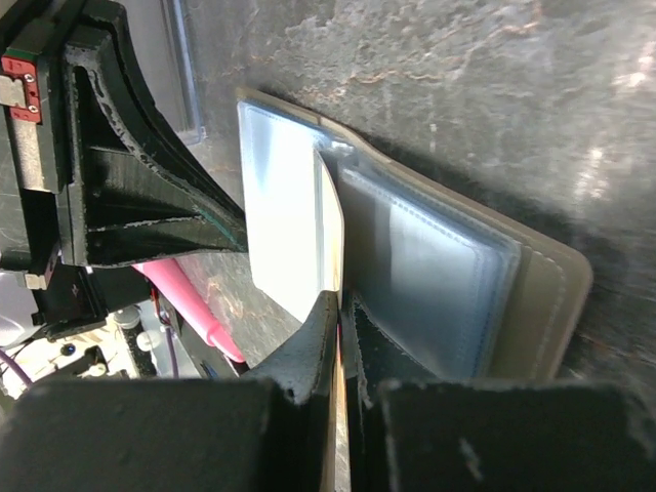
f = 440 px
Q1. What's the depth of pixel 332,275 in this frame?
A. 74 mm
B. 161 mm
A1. B

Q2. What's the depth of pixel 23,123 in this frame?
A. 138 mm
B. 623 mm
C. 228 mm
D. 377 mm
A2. A

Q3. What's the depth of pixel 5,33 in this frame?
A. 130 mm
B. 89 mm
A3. A

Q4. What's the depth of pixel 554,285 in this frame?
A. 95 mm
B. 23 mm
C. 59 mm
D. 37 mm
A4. A

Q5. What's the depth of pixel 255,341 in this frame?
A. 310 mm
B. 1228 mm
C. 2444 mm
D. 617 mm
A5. A

